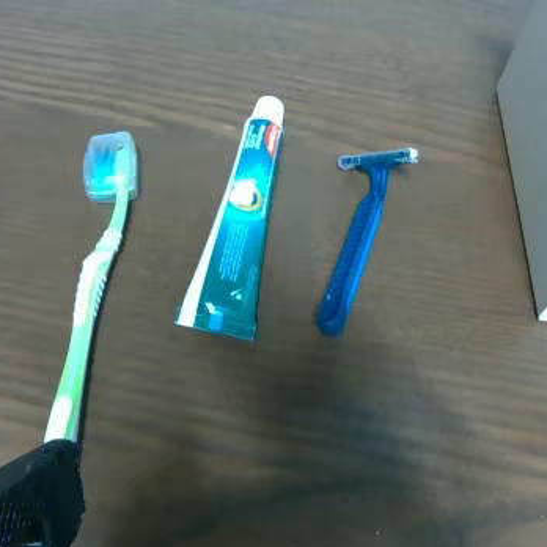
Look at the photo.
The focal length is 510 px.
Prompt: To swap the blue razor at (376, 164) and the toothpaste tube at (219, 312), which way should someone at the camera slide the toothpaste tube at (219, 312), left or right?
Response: right

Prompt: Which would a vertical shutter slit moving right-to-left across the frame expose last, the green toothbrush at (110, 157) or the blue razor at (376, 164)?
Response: the green toothbrush

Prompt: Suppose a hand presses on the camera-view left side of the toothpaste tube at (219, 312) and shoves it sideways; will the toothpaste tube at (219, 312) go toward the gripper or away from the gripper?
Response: toward the gripper

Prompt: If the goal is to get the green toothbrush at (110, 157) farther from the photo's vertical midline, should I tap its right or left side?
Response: right

